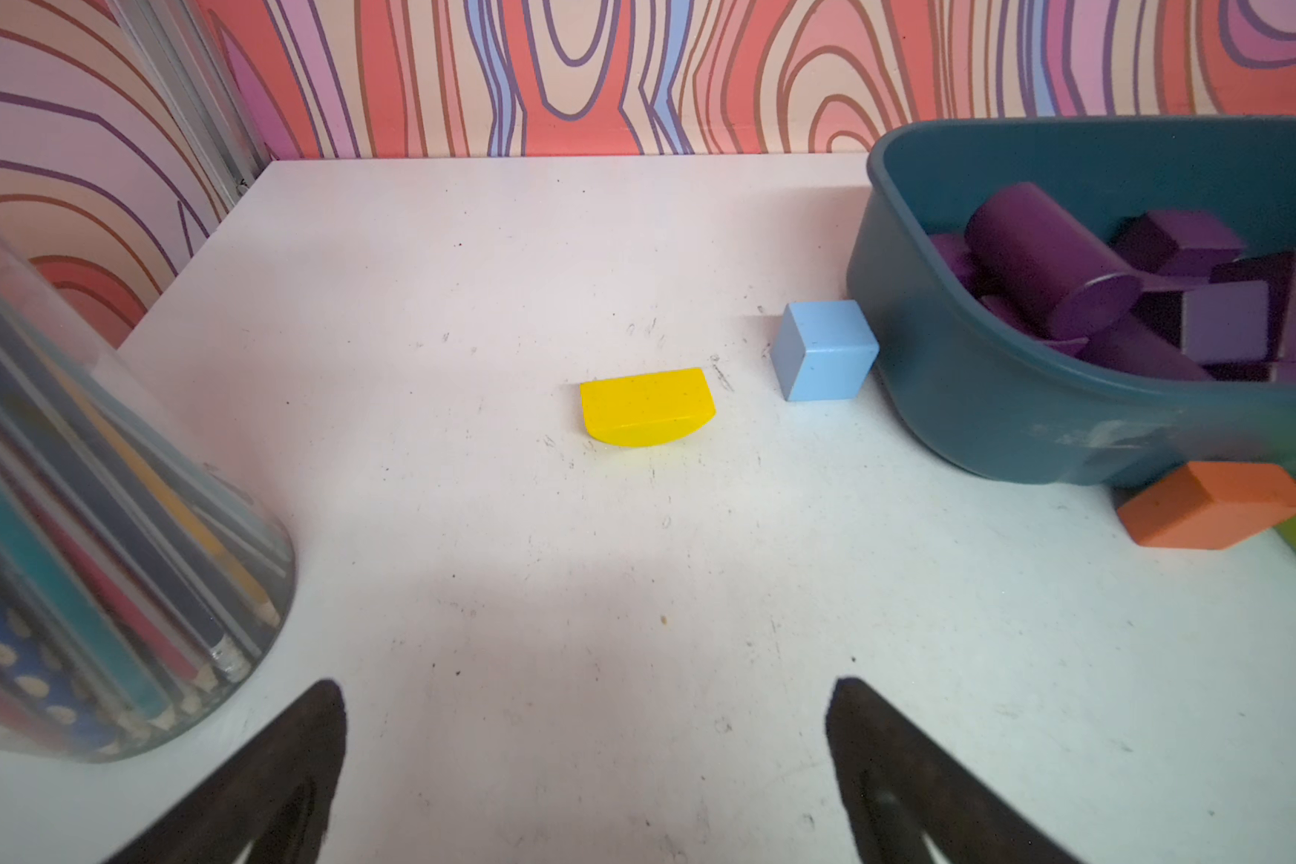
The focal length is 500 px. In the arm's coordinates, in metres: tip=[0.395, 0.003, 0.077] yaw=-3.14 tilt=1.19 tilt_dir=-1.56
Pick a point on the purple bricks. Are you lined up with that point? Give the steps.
Purple bricks: pixel (1050, 260)
Going straight down, the gripper lands at: (587, 773)
Error right in the picture ~ 0.175 m
Error up in the picture ~ 0.143 m
Picture right, in the arm's axes = (cos(yaw), sin(yaw)) = (cos(-3.14), sin(-3.14)) = (-1.000, -0.002)
Picture up, in the arm's axes = (-sin(yaw), cos(yaw)) = (0.002, -1.000)
Move = error right * picture right + error up * picture up = 0.175 * (-1.000, -0.002) + 0.143 * (0.002, -1.000) = (-0.175, -0.143) m
Goal = tip + move = (0.395, 0.003) + (-0.175, -0.143) = (0.220, -0.140) m
Distance to move = sqrt((-0.175)**2 + (-0.143)**2) = 0.226 m
Lined up (within 0.02 m)? 0.226 >= 0.02, so no
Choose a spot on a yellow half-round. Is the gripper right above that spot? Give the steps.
Yellow half-round: pixel (646, 407)
Going straight down, the gripper lands at: (587, 773)
Error right in the picture ~ 0.024 m
Error up in the picture ~ 0.115 m
Picture right, in the arm's axes = (cos(yaw), sin(yaw)) = (cos(-3.14), sin(-3.14)) = (-1.000, -0.002)
Picture up, in the arm's axes = (-sin(yaw), cos(yaw)) = (0.002, -1.000)
Move = error right * picture right + error up * picture up = 0.024 * (-1.000, -0.002) + 0.115 * (0.002, -1.000) = (-0.024, -0.115) m
Goal = tip + move = (0.395, 0.003) + (-0.024, -0.115) = (0.371, -0.112) m
Distance to move = sqrt((-0.024)**2 + (-0.115)**2) = 0.117 m
Lined up (within 0.02 m)? 0.117 >= 0.02, so no
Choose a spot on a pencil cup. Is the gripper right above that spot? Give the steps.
Pencil cup: pixel (24, 491)
Going straight down, the gripper lands at: (587, 773)
Error right in the picture ~ -0.115 m
Error up in the picture ~ 0.033 m
Picture right, in the arm's axes = (cos(yaw), sin(yaw)) = (cos(-3.14), sin(-3.14)) = (-1.000, -0.002)
Picture up, in the arm's axes = (-sin(yaw), cos(yaw)) = (0.002, -1.000)
Move = error right * picture right + error up * picture up = -0.115 * (-1.000, -0.002) + 0.033 * (0.002, -1.000) = (0.115, -0.033) m
Goal = tip + move = (0.395, 0.003) + (0.115, -0.033) = (0.510, -0.030) m
Distance to move = sqrt(0.115**2 + (-0.033)**2) = 0.120 m
Lined up (within 0.02 m)? 0.120 >= 0.02, so no
